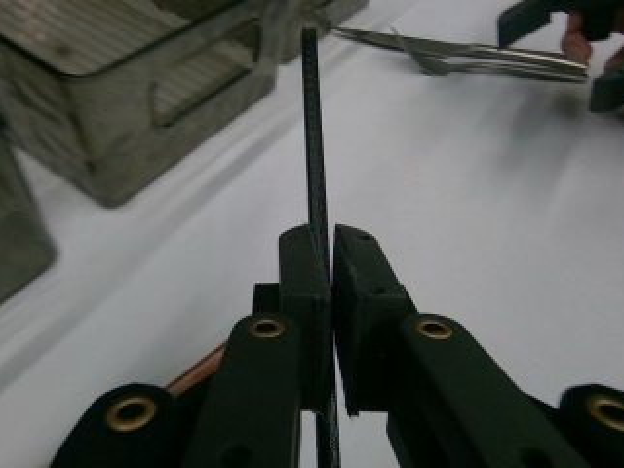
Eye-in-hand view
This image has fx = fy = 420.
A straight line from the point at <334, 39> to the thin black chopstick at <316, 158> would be 26 cm long.
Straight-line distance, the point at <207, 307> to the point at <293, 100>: 17 cm.
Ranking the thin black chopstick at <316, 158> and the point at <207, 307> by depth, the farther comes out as the point at <207, 307>.
